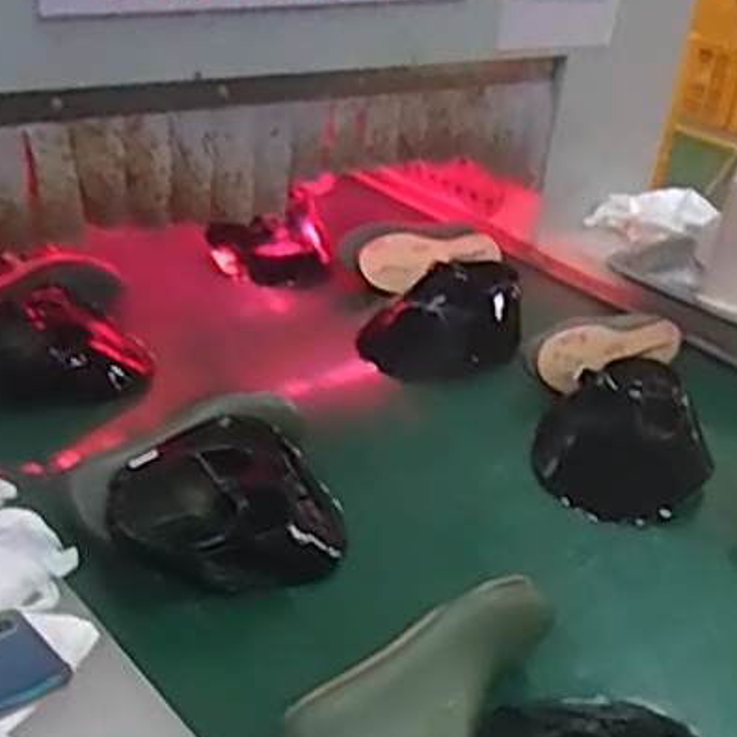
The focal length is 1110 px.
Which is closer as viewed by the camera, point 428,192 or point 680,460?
point 680,460

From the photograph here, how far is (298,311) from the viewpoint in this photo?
4.815 ft

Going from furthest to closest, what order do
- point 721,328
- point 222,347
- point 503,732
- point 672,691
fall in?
point 222,347, point 721,328, point 672,691, point 503,732

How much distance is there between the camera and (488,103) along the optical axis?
1365 millimetres

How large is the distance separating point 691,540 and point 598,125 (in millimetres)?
698

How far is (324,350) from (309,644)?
0.626 m

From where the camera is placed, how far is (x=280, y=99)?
1205 mm

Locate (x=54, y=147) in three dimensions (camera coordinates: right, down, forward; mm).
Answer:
(-303, -212, 1088)

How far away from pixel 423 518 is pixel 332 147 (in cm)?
50.4

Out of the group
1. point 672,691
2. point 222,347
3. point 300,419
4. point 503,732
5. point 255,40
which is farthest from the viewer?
point 222,347

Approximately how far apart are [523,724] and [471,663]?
0.058m

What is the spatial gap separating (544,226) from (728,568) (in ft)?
2.258

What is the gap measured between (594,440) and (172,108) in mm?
538

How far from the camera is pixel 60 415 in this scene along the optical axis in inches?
43.89

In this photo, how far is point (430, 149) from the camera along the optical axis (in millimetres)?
1387

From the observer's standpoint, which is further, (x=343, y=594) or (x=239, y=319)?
(x=239, y=319)

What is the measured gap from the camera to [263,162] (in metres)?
1.225

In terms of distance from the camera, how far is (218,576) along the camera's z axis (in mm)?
840

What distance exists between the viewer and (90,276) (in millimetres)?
1238

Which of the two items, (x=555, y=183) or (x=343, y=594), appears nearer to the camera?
(x=343, y=594)

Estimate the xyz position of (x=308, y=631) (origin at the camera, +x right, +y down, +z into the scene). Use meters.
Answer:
(-0.048, 0.208, 0.861)

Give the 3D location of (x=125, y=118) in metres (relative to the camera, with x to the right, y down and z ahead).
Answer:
(-0.239, -0.246, 1.112)

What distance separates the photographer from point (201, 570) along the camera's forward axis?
0.836 metres
